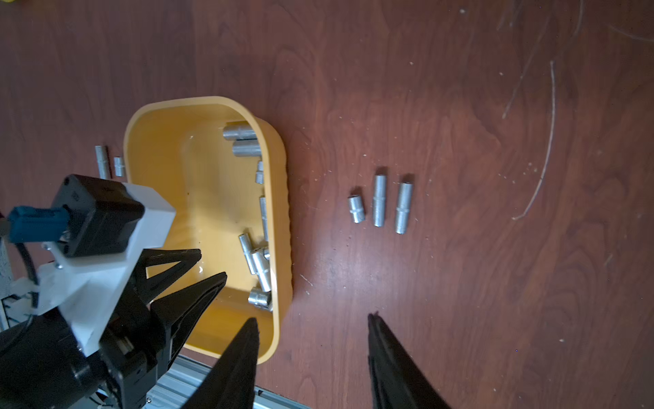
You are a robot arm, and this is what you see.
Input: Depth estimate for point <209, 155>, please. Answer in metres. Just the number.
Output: 0.275
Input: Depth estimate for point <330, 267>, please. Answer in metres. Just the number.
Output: 0.257
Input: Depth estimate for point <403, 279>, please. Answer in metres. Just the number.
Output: 0.235
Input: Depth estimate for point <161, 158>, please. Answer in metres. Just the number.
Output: 0.265
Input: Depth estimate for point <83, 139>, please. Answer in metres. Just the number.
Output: 0.339
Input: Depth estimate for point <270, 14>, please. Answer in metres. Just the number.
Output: 0.227
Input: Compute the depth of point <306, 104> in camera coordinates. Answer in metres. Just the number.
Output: 0.232
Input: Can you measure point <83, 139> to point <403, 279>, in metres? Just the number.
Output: 0.475
